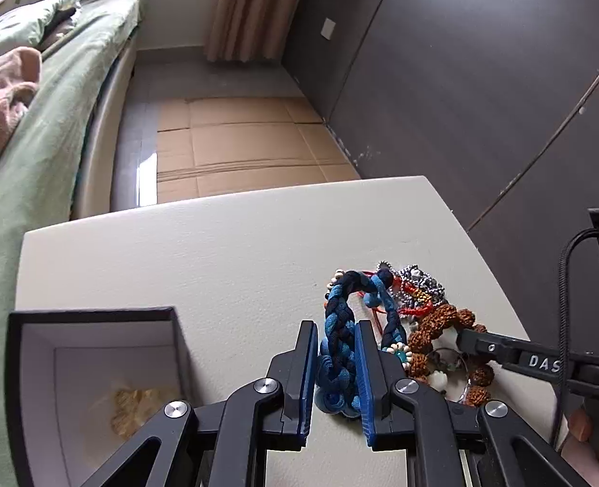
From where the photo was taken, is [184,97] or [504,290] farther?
[184,97]

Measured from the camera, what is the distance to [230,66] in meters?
1.363

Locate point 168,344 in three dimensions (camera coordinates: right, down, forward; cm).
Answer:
(-8.3, 6.1, 16.3)

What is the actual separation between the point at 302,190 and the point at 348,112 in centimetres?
89.4

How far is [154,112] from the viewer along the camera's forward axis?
1.008 m

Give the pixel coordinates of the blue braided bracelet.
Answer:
(339,342)

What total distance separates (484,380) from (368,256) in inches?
5.83

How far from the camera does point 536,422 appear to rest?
173mm

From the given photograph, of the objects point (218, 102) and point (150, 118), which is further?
point (218, 102)

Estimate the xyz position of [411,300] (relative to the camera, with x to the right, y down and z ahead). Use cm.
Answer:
(9.2, 4.7, 22.7)

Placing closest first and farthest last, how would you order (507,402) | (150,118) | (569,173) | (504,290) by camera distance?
(507,402)
(569,173)
(504,290)
(150,118)

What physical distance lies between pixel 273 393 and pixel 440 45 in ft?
2.842

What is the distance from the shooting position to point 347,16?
908 millimetres

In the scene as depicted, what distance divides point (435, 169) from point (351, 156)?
403 mm

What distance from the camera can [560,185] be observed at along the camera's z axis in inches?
16.16

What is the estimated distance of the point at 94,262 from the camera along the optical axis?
185mm

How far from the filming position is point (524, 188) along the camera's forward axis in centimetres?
49.2

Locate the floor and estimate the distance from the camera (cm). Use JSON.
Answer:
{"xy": [246, 145], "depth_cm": 99.6}

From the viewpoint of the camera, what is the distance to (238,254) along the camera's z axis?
8.73 inches
